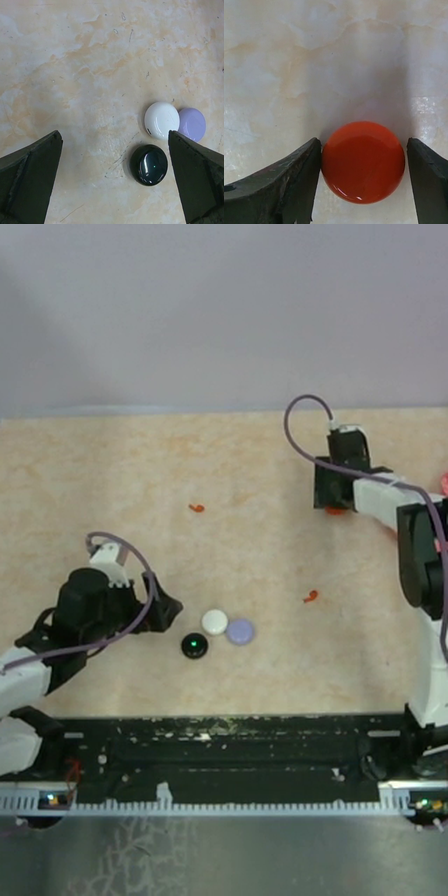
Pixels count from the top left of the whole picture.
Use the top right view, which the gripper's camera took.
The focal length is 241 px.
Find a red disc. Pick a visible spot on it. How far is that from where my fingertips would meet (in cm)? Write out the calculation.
Where the fingertips would meet: at (365, 142), depth ~ 14.9 cm
Red disc: at (362, 161), depth ~ 13.1 cm
Ahead = object depth - fingertip depth = 13.1 - 14.9 = -1.8 cm
Right of the fingertips ~ -0.1 cm
Down from the fingertips ~ 0.8 cm
Straight-line distance = sqrt(ahead**2 + right**2 + down**2) = sqrt((-1.8)**2 + (-0.1)**2 + 0.8**2) = 2.0 cm
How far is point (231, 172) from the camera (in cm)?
15.3
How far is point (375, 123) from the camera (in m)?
0.138
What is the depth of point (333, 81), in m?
0.146
